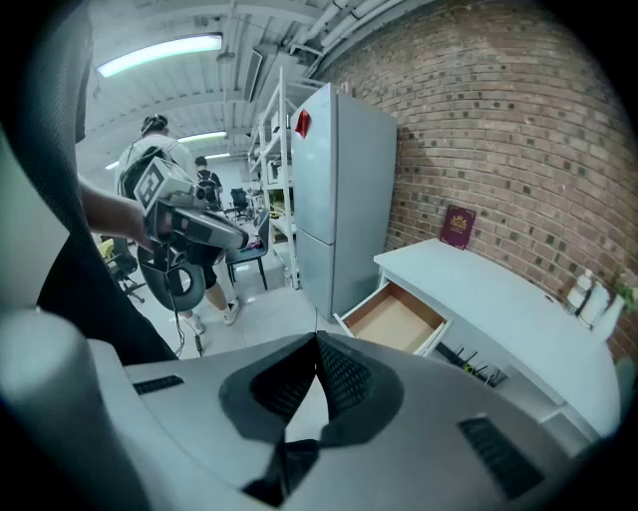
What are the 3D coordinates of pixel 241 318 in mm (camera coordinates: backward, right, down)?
(-1139, -649, 509)

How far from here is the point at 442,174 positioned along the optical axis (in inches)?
26.10

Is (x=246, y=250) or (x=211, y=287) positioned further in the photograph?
(x=246, y=250)

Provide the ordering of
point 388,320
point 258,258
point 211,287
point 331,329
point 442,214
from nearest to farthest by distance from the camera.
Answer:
point 388,320 → point 442,214 → point 211,287 → point 331,329 → point 258,258

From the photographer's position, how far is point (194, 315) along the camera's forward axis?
922mm

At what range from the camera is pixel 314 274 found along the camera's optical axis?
1.132 metres

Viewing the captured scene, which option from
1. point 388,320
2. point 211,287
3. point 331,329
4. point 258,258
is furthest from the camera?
point 258,258

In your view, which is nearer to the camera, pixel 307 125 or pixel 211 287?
pixel 307 125

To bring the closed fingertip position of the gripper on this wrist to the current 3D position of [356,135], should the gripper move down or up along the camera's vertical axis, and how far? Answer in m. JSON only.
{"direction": "up", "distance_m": 0.691}

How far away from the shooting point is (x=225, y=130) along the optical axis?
90.50 inches

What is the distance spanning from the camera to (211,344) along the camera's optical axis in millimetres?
882

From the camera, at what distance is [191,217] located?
5.99 inches

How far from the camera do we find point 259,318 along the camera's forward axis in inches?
45.44

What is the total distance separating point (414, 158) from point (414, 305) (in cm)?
89.8

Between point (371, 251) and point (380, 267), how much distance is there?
240 mm

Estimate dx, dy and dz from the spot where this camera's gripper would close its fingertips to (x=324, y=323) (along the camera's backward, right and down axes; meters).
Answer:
(-1.030, 0.050, 0.465)

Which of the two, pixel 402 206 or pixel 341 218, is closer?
pixel 341 218

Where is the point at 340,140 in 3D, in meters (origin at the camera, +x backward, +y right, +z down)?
(-0.619, 0.104, -0.572)

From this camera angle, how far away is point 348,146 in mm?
652

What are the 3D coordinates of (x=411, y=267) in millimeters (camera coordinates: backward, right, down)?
(-514, 345, 36)

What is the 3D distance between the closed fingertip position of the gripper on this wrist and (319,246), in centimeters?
84.7

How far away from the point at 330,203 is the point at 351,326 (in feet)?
1.991

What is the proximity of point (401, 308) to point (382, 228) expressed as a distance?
2.022 feet

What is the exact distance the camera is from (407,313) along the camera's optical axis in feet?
1.926

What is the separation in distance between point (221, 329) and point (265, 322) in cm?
36.4

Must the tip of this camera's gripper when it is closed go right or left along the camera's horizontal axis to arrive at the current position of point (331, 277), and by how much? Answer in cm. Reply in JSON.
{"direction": "right", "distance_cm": 8.7}

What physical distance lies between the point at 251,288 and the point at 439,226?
169.4cm
